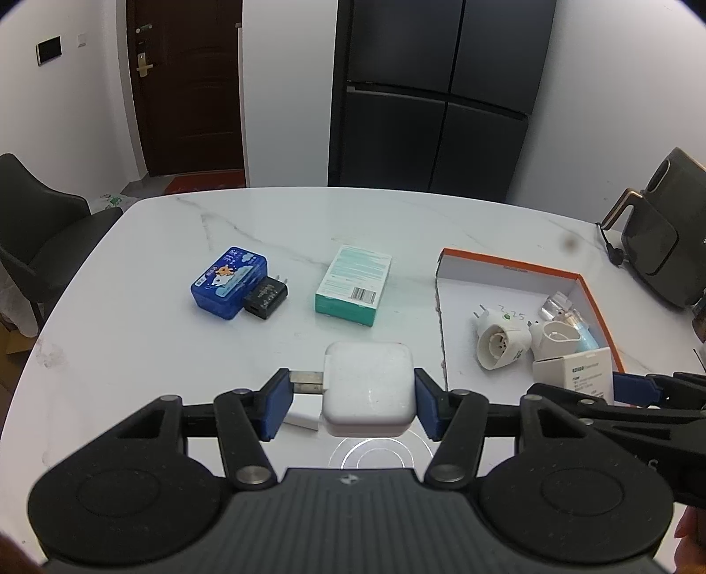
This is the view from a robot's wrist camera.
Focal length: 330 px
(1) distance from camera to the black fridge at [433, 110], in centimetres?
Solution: 113.3 centimetres
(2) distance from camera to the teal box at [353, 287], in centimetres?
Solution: 37.5 centimetres
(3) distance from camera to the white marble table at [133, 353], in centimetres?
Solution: 31.7 centimetres
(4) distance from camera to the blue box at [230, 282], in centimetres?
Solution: 36.3 centimetres
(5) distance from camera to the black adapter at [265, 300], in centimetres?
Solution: 36.3 centimetres
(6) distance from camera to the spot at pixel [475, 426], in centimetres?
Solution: 8.1 centimetres
